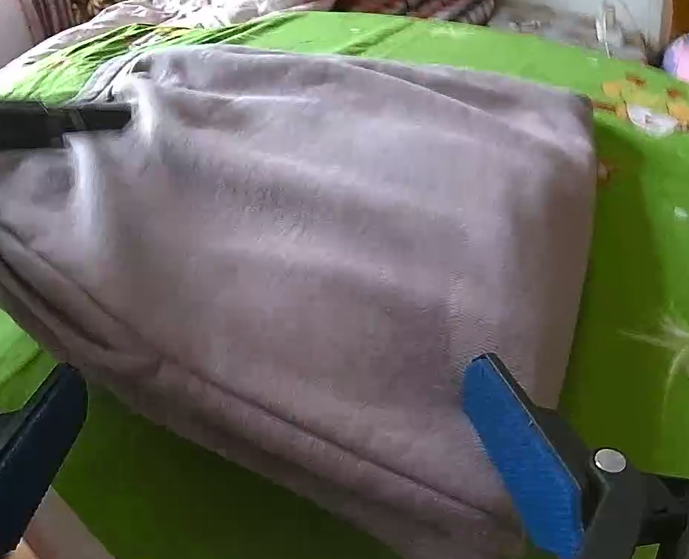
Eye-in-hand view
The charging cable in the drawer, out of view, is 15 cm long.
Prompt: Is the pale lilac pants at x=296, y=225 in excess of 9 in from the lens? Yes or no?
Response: No.

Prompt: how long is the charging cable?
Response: The charging cable is 15 cm long.

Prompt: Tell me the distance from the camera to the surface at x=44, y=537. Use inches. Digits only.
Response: 5

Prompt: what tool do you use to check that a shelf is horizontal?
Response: a spirit level

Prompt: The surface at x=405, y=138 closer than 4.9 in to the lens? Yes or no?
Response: No.

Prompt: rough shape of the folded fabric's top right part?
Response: a squared-off corner

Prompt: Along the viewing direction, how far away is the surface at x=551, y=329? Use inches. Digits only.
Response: 6

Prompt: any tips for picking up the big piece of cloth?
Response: Pinch it firmly through all the folded layers and lift slowly so it doesn't come unfolded.

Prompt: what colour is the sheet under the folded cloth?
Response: The sheet is bright green.

